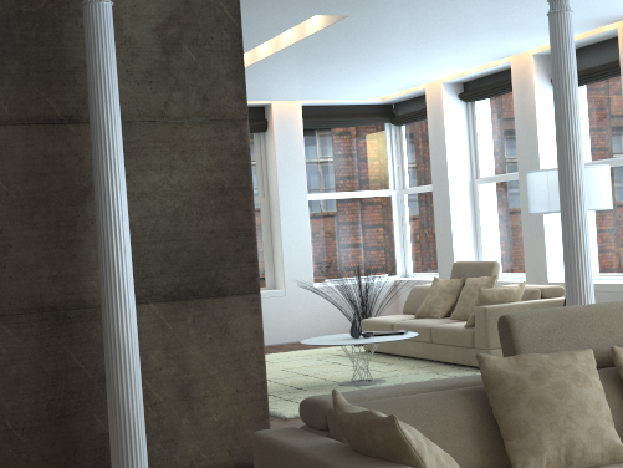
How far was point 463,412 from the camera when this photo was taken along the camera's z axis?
4.06m

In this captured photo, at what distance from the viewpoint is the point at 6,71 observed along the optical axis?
5855mm

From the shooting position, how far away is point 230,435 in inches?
247

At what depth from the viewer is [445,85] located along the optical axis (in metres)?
13.0

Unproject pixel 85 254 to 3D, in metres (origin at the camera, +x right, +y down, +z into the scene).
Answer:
(-1.23, 0.11, 5.99)

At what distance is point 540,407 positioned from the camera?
157 inches

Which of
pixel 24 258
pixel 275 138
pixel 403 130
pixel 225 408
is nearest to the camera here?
pixel 24 258

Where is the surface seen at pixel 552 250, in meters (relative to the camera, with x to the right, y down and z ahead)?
(2.47, 0.17, 11.26)

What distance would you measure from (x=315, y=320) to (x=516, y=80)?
4145 mm

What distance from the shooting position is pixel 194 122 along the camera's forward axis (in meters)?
6.25

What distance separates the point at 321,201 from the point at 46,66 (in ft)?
28.0

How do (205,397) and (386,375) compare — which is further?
(386,375)

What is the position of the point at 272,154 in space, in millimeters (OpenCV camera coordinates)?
(-482, -988, 13808)

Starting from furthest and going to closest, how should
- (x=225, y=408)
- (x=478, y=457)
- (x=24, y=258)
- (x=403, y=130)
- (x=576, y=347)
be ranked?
1. (x=403, y=130)
2. (x=225, y=408)
3. (x=24, y=258)
4. (x=576, y=347)
5. (x=478, y=457)

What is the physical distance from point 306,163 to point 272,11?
20.0 ft

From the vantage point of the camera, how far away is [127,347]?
5.75 metres

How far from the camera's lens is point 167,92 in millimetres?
6195

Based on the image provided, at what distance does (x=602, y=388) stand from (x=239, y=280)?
2.65m

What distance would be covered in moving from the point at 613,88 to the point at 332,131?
4.62 metres

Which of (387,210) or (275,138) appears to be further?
(387,210)

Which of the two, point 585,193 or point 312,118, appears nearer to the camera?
point 585,193

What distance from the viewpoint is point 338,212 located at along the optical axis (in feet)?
47.3

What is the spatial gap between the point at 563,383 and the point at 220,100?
2.99m
